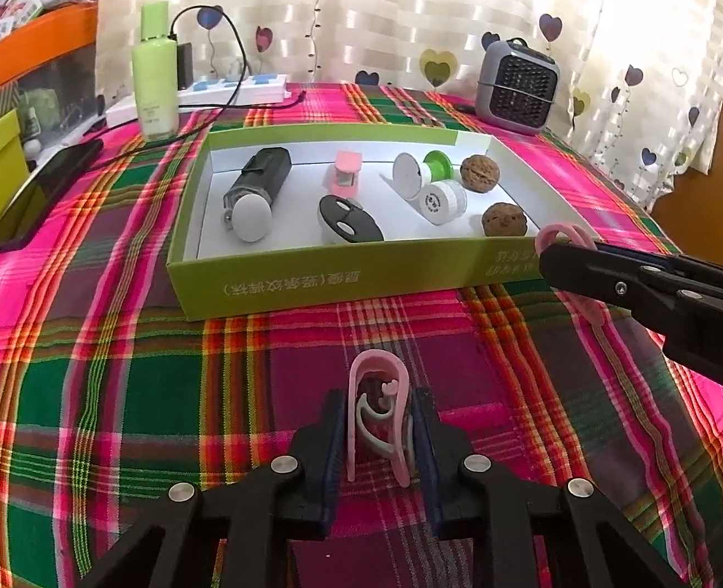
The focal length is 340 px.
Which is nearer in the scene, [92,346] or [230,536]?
[230,536]

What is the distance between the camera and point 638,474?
0.357 ft

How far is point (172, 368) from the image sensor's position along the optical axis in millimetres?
129

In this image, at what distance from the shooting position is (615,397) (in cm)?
14.0

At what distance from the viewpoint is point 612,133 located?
0.655m

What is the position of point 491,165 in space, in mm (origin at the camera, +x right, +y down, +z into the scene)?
(100, -102, 240)

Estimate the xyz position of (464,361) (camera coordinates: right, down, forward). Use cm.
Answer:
(4.7, 3.0, 14.8)

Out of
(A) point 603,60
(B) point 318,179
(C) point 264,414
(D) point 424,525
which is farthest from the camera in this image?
(A) point 603,60

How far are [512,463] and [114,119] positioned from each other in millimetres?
541

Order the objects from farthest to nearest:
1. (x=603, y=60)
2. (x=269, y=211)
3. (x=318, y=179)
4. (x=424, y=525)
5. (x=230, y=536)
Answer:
(x=603, y=60), (x=318, y=179), (x=269, y=211), (x=424, y=525), (x=230, y=536)

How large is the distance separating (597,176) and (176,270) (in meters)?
0.501

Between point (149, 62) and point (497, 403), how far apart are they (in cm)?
39.2

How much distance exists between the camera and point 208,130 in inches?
11.84

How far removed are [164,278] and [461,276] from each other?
15.7 centimetres

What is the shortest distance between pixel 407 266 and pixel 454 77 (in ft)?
1.806

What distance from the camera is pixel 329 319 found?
0.510ft

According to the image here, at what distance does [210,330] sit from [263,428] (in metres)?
0.052

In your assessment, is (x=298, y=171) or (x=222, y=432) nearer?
(x=222, y=432)

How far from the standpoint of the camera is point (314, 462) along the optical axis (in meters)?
0.079

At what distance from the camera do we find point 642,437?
0.123 meters

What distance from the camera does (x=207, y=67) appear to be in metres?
0.447

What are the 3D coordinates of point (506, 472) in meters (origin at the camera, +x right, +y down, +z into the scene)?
(0.035, 0.043, 0.069)

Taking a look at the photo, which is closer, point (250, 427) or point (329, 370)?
point (250, 427)
